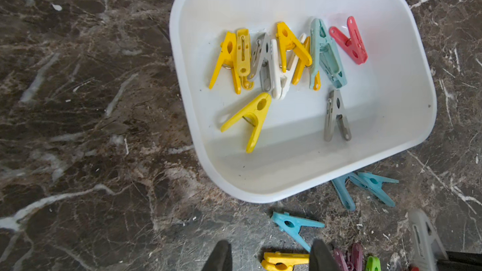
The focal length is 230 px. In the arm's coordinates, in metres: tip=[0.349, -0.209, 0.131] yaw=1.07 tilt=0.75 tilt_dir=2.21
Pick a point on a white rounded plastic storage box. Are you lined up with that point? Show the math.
White rounded plastic storage box: pixel (399, 119)
Where the gripper would land if lowered straight down: (221, 212)
Offset right in the image ≈ 0.193 m
Offset up in the image ≈ 0.089 m
Image right, in the arm's axes = (cos(yaw), sin(yaw)) = (cos(1.07), sin(1.07)) = (0.480, 0.877)
Image up, in the arm's axes = (-sin(yaw), cos(yaw)) = (-0.877, 0.480)
Move = offset right × image right + offset up × image up = 0.193 × (0.480, 0.877) + 0.089 × (-0.877, 0.480) = (0.015, 0.212) m
Target = tip + move = (0.349, -0.209) + (0.015, 0.212) = (0.364, 0.003) m
Distance to move = √(0.015² + 0.212²) = 0.213 m
Lined up (within 0.02 m)? 0.213 ≥ 0.02, so no
